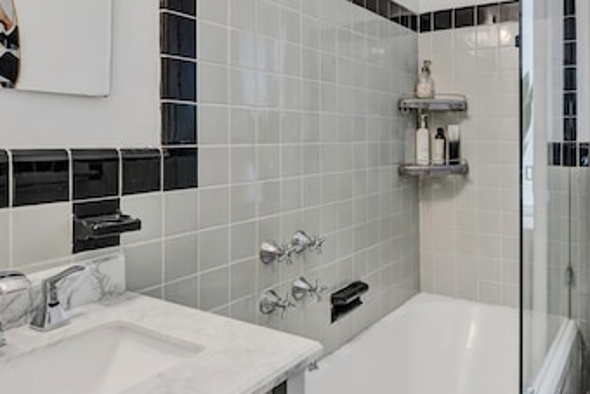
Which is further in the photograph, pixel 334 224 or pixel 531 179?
pixel 334 224

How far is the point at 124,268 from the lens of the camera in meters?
1.19

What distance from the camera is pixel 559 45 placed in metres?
2.00

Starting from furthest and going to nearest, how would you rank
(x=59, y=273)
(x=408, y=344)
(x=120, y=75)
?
(x=408, y=344) > (x=120, y=75) > (x=59, y=273)

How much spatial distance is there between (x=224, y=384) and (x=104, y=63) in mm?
775

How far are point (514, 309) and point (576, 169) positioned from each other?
27.2 inches

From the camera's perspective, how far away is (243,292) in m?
1.53

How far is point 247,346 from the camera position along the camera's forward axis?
879mm

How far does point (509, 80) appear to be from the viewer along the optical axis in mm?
2232

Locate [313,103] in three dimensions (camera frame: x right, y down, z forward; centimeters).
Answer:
(7, -33, 178)

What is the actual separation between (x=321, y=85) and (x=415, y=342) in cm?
122

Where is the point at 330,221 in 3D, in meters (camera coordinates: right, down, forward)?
(0.14, 0.09, 1.89)

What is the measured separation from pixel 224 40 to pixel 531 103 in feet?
3.01

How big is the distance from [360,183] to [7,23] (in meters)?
1.33

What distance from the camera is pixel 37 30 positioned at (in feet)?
3.54

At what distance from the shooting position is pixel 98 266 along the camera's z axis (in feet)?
3.74

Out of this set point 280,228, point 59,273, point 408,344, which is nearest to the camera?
point 59,273

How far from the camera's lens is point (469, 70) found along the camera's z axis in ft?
7.70

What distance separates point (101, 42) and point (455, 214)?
180 centimetres

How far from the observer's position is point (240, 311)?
4.98 ft

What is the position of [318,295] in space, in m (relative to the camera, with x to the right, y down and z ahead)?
(0.09, 0.35, 1.82)

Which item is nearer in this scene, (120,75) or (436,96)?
(120,75)
